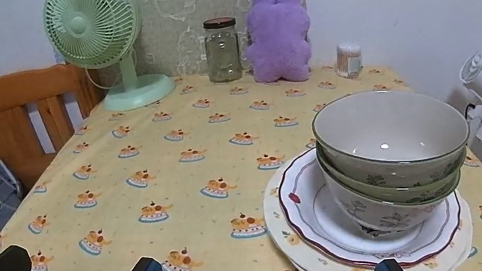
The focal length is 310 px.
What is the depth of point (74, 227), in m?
0.33
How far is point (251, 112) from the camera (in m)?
0.54
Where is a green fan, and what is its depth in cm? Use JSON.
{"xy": [92, 19], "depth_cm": 43.3}
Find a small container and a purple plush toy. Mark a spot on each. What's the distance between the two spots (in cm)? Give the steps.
Small container: at (223, 57), depth ≈ 62.6 cm
Purple plush toy: at (279, 53), depth ≈ 60.5 cm
Offset across the image ≈ 11.9 cm
Depth offset = 62.6 − 60.5 = 2.1 cm
Straight-line distance = √(offset across the image² + depth offset²) = √(11.9² + 2.1²) = 12.1 cm
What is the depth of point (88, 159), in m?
0.45
